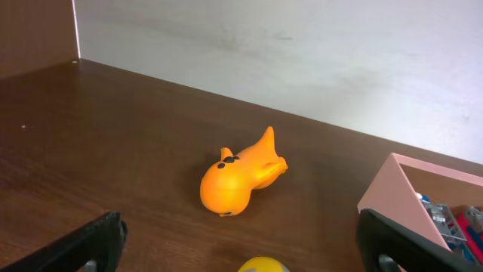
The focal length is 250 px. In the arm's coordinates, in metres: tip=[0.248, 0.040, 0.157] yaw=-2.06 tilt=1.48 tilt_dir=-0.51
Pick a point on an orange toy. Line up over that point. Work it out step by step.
Orange toy: at (245, 172)
Where the gripper would land: below the picture
Error right in the picture ≈ 0.027 m
Error up in the picture ≈ 0.168 m
Picture right, in the arm's axes = (cos(yaw), sin(yaw)) = (cos(-2.06), sin(-2.06)) = (-0.470, -0.883)
Picture up, in the arm's axes = (-sin(yaw), cos(yaw)) = (0.883, -0.470)
Move = error right × picture right + error up × picture up = 0.027 × (-0.470, -0.883) + 0.168 × (0.883, -0.470) = (0.136, -0.103) m
New position = tip + move = (0.248, 0.040) + (0.136, -0.103) = (0.384, -0.063) m
Length of the move = √(0.136² + (-0.103)²) = 0.171 m
Lined up already (within 0.02 m)? 0.171 ≥ 0.02, so no
